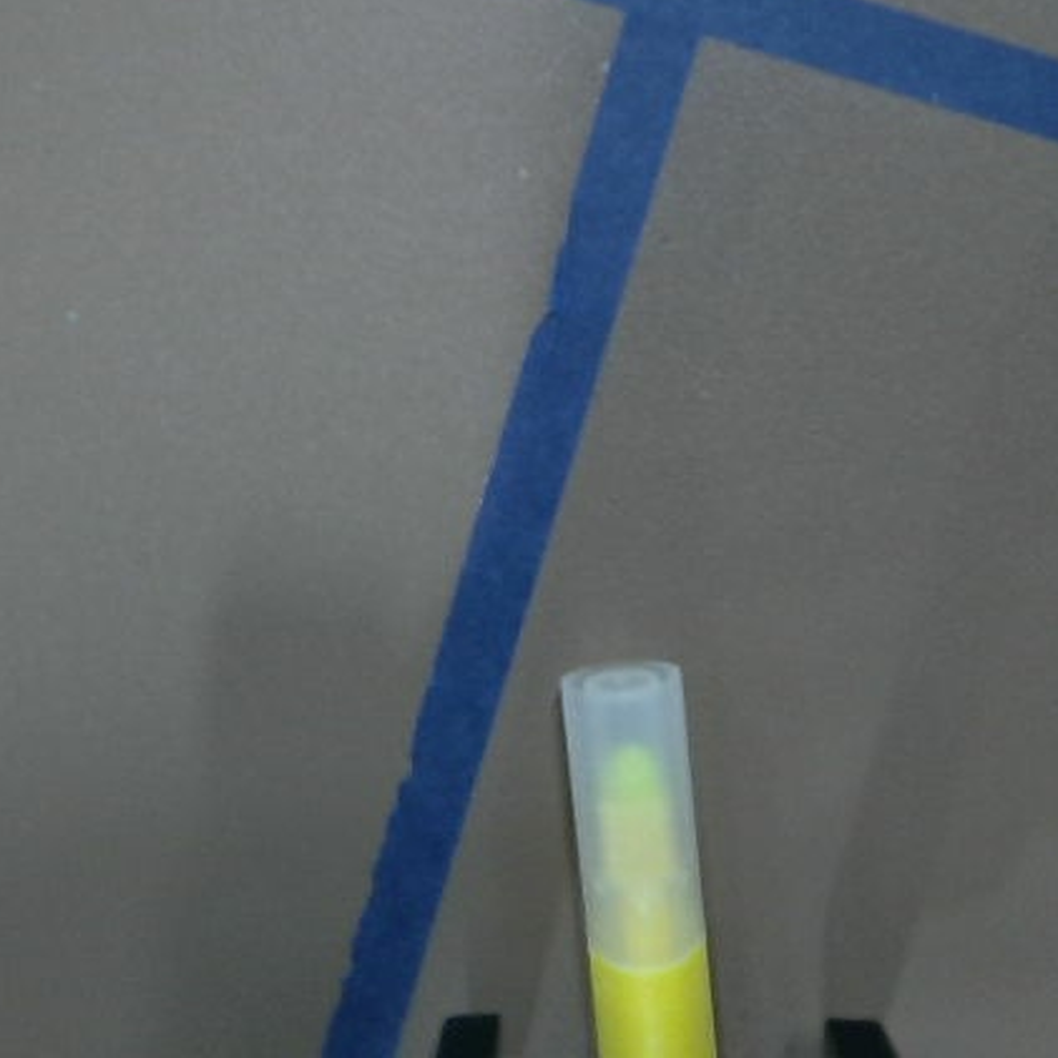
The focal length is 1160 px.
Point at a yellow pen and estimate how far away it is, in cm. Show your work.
Position in the image: (621, 707)
Edges: (578, 869), (693, 858)
Size in pixels = sqrt((693 - 578)^2 + (869 - 858)^2) = 116 px
Real size: about 1.5 cm
Depth = focal length * real size / size in pixels = 1160 * 1.5 / 116 = 15.0 cm
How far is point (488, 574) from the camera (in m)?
0.156
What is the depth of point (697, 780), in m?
0.160
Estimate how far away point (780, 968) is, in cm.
16.2
